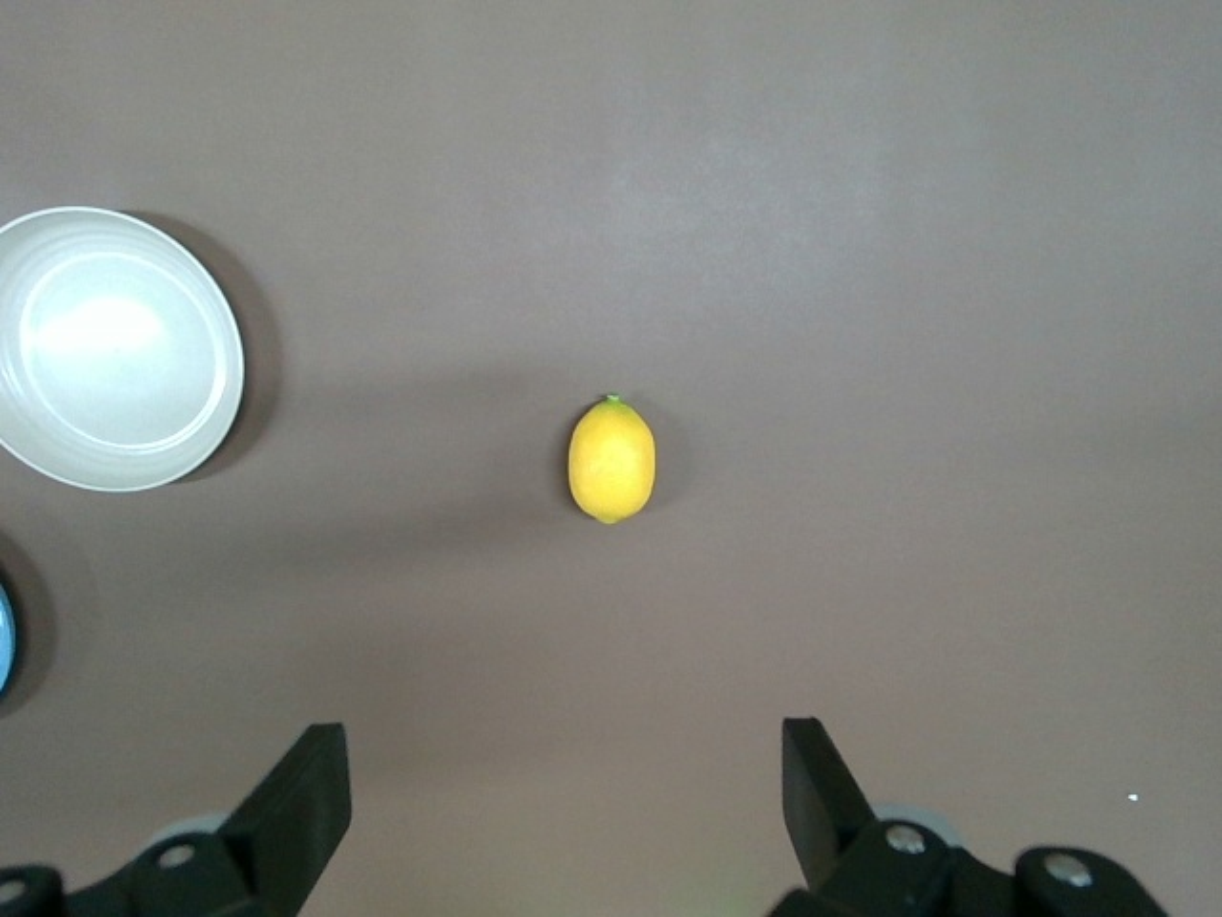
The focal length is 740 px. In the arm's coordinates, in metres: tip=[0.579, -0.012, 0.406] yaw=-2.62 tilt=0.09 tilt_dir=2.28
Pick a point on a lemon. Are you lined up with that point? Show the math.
Lemon: pixel (613, 440)
Going straight down, the gripper lands at: (585, 441)
Error right in the image ≈ 0.020 m
Error up in the image ≈ 0.002 m
Image right, in the arm's axes = (cos(yaw), sin(yaw)) = (cos(-2.62), sin(-2.62)) = (-0.867, -0.498)
Image up, in the arm's axes = (-sin(yaw), cos(yaw)) = (0.498, -0.867)
Move = error right · image right + error up · image up = 0.020 · (-0.867, -0.498) + 0.002 · (0.498, -0.867) = (-0.016, -0.012) m
Goal = tip + move = (0.579, -0.012) + (-0.016, -0.012) = (0.563, -0.024) m
Distance to move = √((-0.016)² + (-0.012)²) = 0.02000 m
Lined up (within 0.02 m)? 0.02000 ≥ 0.02, so no
